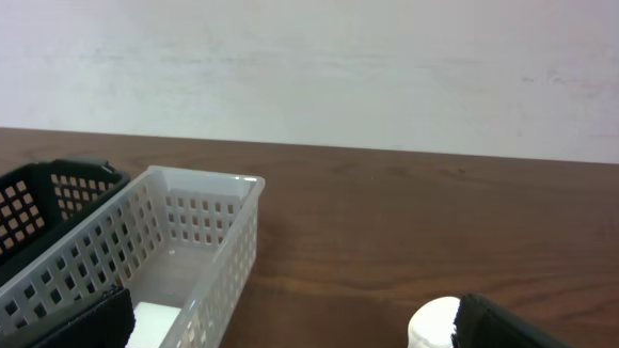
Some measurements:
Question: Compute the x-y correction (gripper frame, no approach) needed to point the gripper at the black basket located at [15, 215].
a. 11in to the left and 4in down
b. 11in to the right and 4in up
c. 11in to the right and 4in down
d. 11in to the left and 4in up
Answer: a.

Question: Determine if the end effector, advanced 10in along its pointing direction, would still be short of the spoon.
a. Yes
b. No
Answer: b.

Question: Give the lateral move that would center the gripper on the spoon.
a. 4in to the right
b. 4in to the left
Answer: a.

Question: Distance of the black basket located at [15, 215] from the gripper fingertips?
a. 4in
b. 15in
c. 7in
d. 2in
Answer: b.

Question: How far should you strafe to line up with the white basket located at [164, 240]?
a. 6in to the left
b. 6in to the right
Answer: a.

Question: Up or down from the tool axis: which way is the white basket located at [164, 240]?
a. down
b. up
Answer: a.

